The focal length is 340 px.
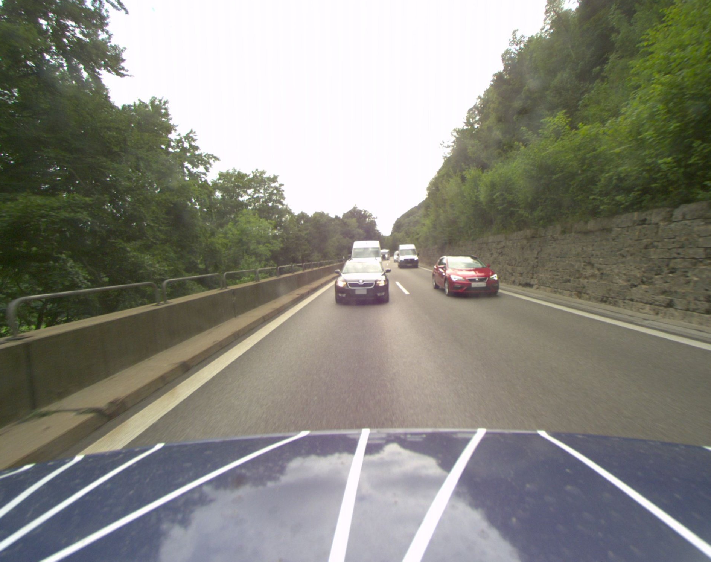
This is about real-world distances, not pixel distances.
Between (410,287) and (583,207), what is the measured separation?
8.25m

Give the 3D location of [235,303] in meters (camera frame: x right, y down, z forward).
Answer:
(-2.94, 0.52, 8.59)

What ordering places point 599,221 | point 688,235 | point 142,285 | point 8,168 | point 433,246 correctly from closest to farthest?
1. point 688,235
2. point 599,221
3. point 142,285
4. point 8,168
5. point 433,246

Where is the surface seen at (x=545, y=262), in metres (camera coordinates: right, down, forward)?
(6.79, -0.66, 11.94)

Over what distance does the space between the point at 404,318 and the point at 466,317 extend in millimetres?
1563

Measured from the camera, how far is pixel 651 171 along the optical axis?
755 cm

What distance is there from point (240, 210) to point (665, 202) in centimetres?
3882

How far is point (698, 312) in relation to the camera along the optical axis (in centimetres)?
616

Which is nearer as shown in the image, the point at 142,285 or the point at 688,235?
the point at 688,235

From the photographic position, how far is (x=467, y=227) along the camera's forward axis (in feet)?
74.0

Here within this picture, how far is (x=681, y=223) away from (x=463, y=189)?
16236mm

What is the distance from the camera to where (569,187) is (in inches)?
397

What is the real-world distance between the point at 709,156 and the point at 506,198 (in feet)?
31.9

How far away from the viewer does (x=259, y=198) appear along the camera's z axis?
133 ft

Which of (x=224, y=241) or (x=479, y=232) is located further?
(x=224, y=241)

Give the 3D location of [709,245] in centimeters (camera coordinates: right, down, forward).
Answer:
(664, -66, 617)

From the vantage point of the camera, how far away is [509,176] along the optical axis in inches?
625

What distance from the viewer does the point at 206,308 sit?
279 inches

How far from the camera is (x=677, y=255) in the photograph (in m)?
6.84

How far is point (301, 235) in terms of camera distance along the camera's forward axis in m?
40.4

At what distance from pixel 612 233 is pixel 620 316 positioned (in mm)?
2328

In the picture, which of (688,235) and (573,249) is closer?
(688,235)

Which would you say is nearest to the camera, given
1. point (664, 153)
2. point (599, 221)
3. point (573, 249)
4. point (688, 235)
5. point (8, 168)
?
point (688, 235)
